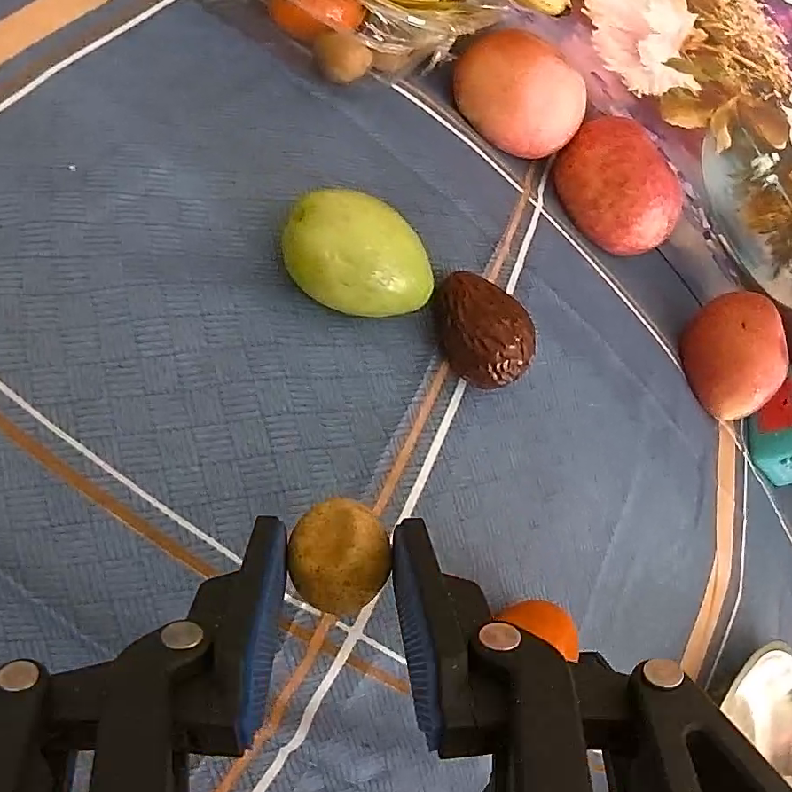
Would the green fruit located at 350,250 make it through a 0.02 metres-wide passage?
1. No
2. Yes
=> 1.
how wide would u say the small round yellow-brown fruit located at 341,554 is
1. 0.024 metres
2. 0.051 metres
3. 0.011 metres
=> 1.
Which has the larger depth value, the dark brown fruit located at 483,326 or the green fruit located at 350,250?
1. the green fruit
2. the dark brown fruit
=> 2.
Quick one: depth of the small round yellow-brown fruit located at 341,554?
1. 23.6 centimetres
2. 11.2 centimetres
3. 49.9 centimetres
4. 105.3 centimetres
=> 2.
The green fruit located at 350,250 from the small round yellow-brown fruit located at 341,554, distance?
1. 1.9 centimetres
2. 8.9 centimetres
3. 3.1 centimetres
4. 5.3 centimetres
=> 2.
